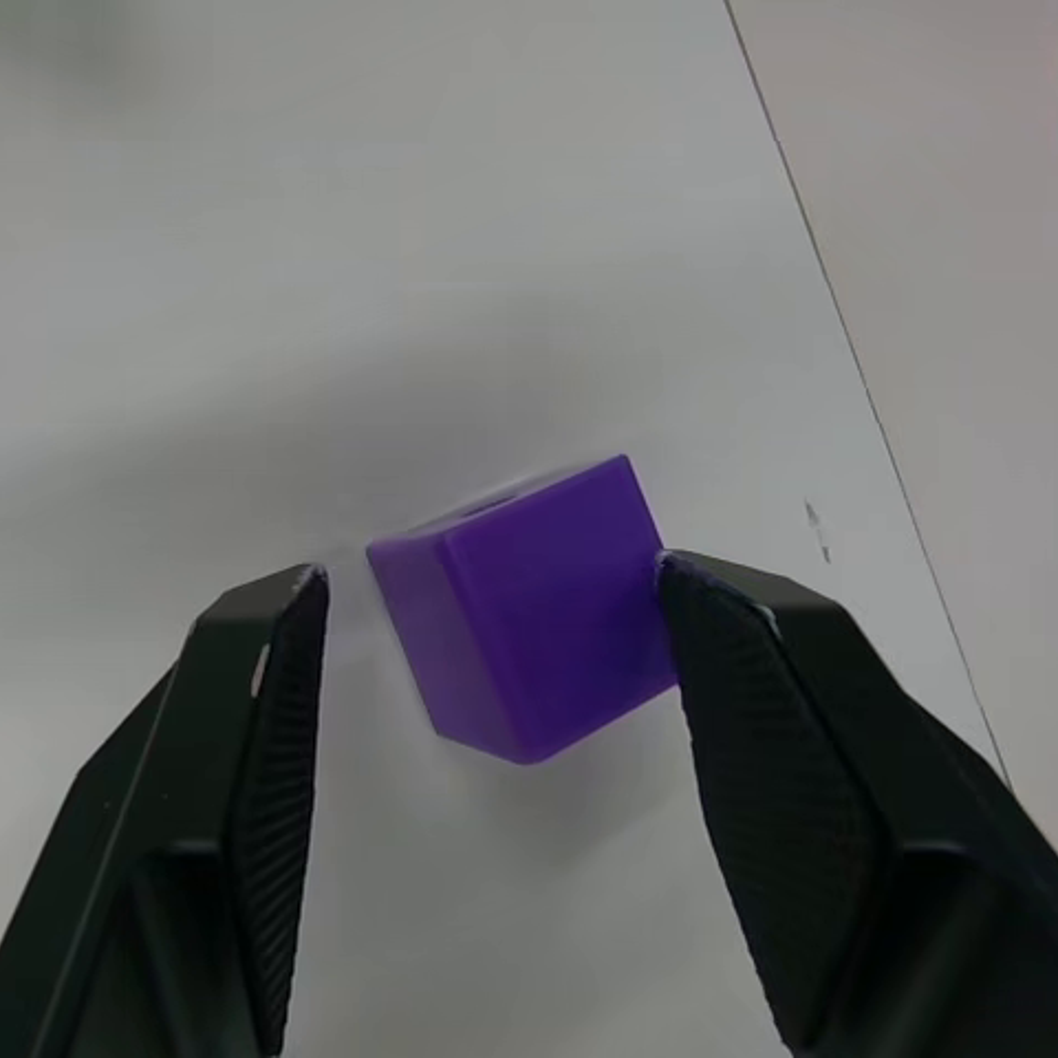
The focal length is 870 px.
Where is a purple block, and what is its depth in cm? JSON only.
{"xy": [538, 600], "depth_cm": 10.0}
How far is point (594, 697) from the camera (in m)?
0.101
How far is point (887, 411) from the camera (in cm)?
16.5
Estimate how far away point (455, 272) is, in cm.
13.3
